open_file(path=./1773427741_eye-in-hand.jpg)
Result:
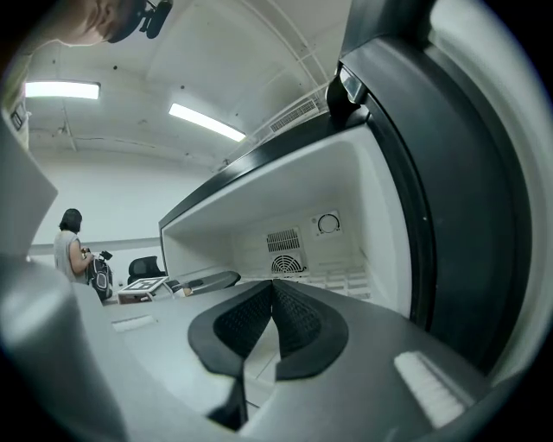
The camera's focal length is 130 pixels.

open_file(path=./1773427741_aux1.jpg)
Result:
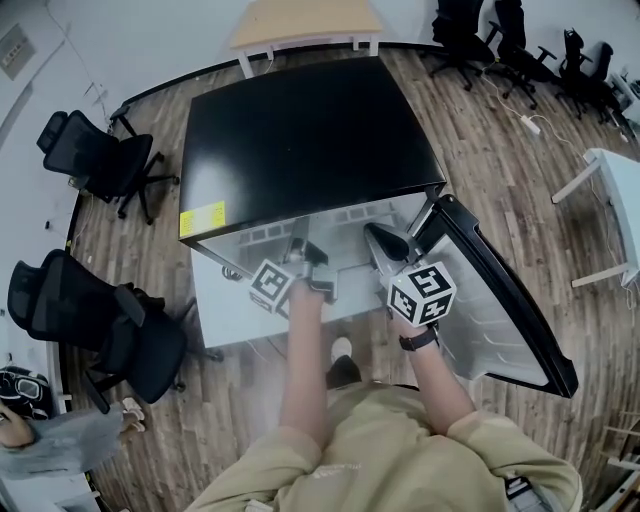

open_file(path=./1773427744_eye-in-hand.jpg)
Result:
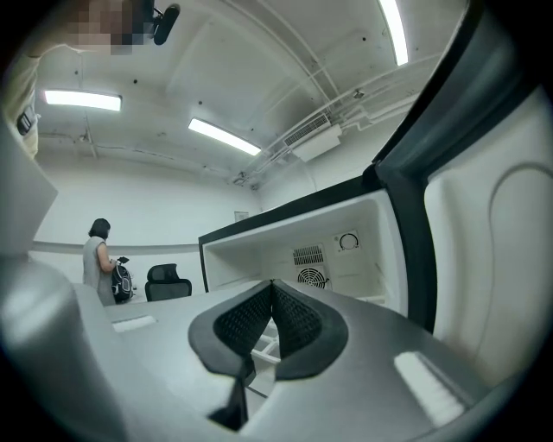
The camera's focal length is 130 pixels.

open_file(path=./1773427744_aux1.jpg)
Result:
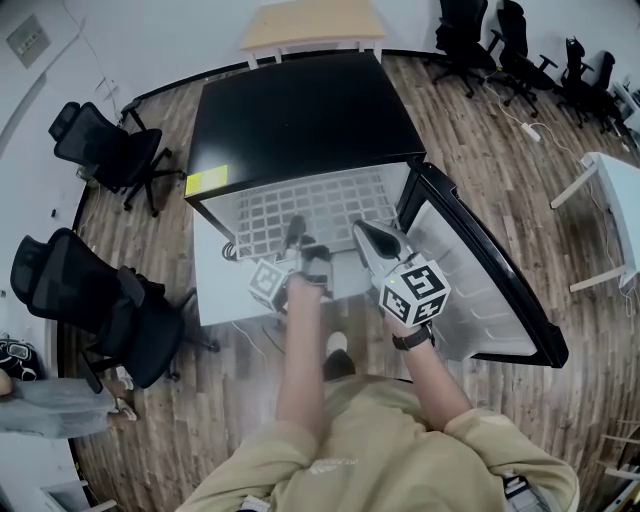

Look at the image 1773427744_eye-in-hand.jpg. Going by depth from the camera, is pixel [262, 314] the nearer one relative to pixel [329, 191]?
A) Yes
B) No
A) Yes
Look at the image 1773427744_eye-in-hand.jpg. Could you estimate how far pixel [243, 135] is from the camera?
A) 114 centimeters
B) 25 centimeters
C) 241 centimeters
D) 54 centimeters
C) 241 centimeters
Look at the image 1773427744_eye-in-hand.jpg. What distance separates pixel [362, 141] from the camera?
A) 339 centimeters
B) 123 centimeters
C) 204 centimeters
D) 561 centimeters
C) 204 centimeters
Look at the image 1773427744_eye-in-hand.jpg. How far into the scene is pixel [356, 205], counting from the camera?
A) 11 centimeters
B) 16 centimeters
B) 16 centimeters
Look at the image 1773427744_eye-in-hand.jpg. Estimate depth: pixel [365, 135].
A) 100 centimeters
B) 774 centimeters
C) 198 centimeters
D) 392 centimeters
C) 198 centimeters
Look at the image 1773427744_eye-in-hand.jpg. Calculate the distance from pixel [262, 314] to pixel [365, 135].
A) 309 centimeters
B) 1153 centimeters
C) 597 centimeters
A) 309 centimeters
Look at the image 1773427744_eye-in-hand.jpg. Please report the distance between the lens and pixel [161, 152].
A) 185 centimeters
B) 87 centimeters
A) 185 centimeters
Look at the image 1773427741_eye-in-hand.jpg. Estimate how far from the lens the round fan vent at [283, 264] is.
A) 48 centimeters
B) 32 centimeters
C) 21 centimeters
B) 32 centimeters
